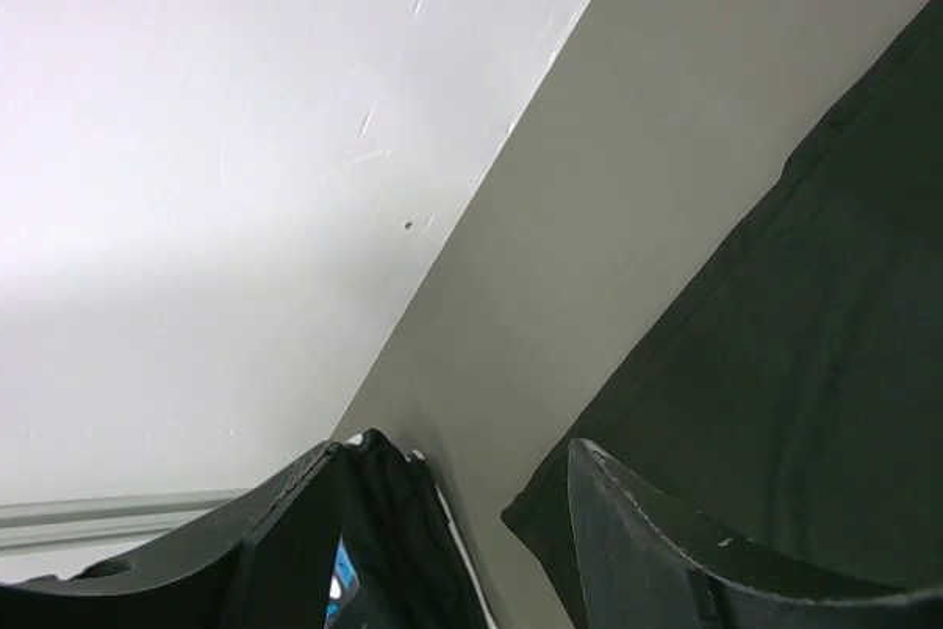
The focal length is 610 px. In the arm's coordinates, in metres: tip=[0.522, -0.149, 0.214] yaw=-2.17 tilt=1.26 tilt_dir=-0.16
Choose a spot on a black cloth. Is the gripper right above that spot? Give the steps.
Black cloth: pixel (778, 402)
Where the gripper would land: (800, 463)
Error right in the picture ~ -0.006 m
Error up in the picture ~ 0.026 m
Picture right, in the arm's axes = (cos(yaw), sin(yaw)) = (cos(-2.17), sin(-2.17)) = (-0.564, -0.826)
Picture up, in the arm's axes = (-sin(yaw), cos(yaw)) = (0.826, -0.564)
Move = error right * picture right + error up * picture up = -0.006 * (-0.564, -0.826) + 0.026 * (0.826, -0.564) = (0.025, -0.010) m
Goal = tip + move = (0.522, -0.149) + (0.025, -0.010) = (0.547, -0.159) m
Length of the move = sqrt(0.025**2 + (-0.010)**2) = 0.027 m
Lined up (within 0.02 m)? 0.027 >= 0.02, so no
